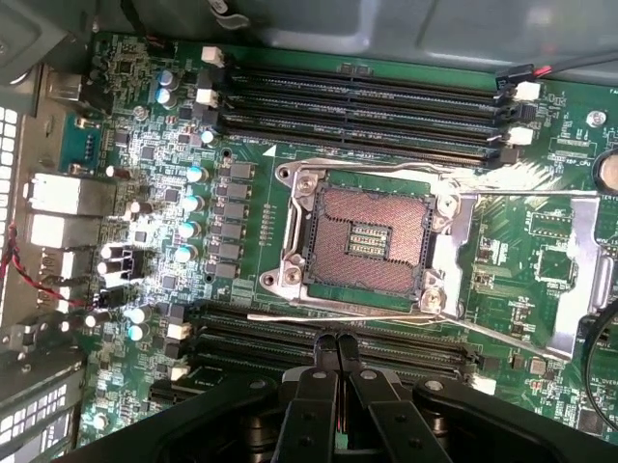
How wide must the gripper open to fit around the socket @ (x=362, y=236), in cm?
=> 5.7 cm.
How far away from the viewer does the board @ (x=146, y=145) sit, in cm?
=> 20.4 cm.
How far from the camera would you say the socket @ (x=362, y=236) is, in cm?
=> 19.3 cm.
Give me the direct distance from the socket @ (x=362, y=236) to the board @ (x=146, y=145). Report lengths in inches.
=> 4.9 in.
